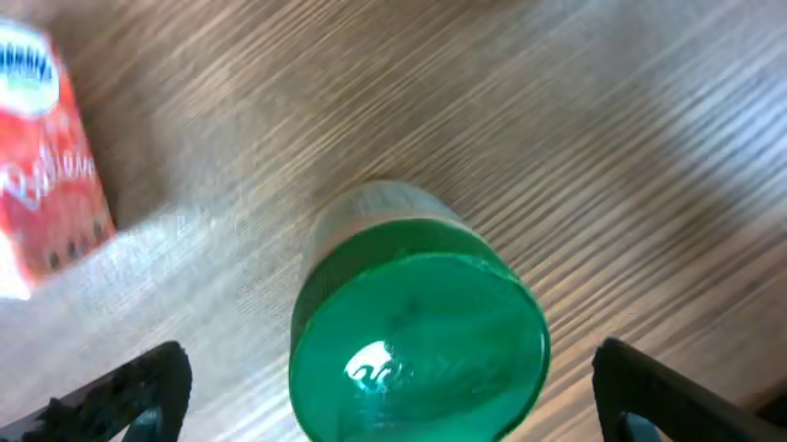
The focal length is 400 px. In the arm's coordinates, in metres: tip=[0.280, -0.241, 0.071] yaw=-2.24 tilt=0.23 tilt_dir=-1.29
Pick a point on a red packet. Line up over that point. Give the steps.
Red packet: pixel (43, 160)
Going straight down, the gripper lands at: (390, 362)
Gap right in the picture ≈ -0.098 m
Gap up in the picture ≈ 0.043 m
Picture right, in the arm's axes = (cos(yaw), sin(yaw)) = (cos(-2.24), sin(-2.24)) = (-0.620, -0.784)
Picture up, in the arm's axes = (-sin(yaw), cos(yaw)) = (0.784, -0.620)
Move = gap right × picture right + gap up × picture up = -0.098 × (-0.620, -0.784) + 0.043 × (0.784, -0.620) = (0.094, 0.050) m
Goal = tip + move = (0.280, -0.241) + (0.094, 0.050) = (0.374, -0.191) m
Length of the move = √(0.094² + 0.050²) = 0.106 m
Lined up before the move (within 0.02 m)? 0.106 ≥ 0.02, so no
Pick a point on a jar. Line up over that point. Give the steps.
Jar: pixel (418, 344)
Going straight down, the gripper lands at: (390, 362)
Gap right in the picture ≈ 0.006 m
Gap up in the picture ≈ 0.006 m
Picture right, in the arm's axes = (cos(yaw), sin(yaw)) = (cos(-2.24), sin(-2.24)) = (-0.620, -0.784)
Picture up, in the arm's axes = (-sin(yaw), cos(yaw)) = (0.784, -0.620)
Move = gap right × picture right + gap up × picture up = 0.006 × (-0.620, -0.784) + 0.006 × (0.784, -0.620) = (0.001, -0.008) m
Goal = tip + move = (0.280, -0.241) + (0.001, -0.008) = (0.281, -0.249) m
Length of the move = √(0.001² + (-0.008)²) = 0.008 m
Lined up before the move (within 0.02 m)? 0.008 < 0.02, so yes
